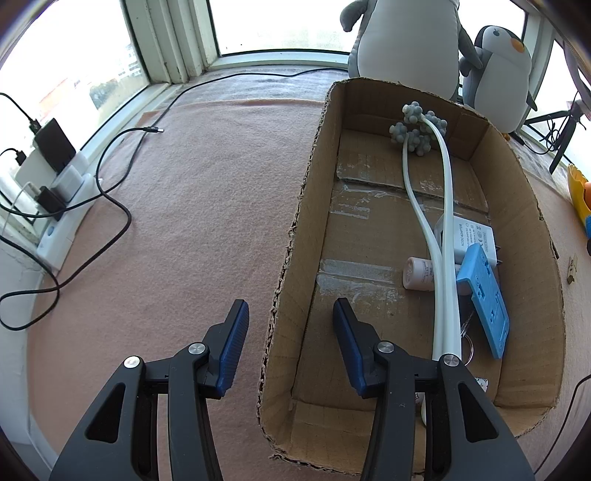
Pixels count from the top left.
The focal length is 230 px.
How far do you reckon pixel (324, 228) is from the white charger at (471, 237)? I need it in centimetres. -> 10.7 cm
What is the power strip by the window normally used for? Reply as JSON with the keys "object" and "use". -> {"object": "power strip", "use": "supplying electricity to several plugged-in devices"}
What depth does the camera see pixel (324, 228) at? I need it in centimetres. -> 15.4 cm
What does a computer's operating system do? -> It manages the computer's hardware and lets other programs run on it.
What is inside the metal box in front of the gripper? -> The box is cardboard, not metal.
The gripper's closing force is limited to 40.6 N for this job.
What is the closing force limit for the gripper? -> 40.6 N
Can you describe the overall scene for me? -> An open cardboard box holding a few small items sits on a surface covered with a pinkish-beige cloth, next to some windows. Black gripper fingers reach in from the bottom of the view. Penguin plush toys stand behind the box, and cables run to a white power strip on the left.
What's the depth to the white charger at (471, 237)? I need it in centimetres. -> 12.1 cm
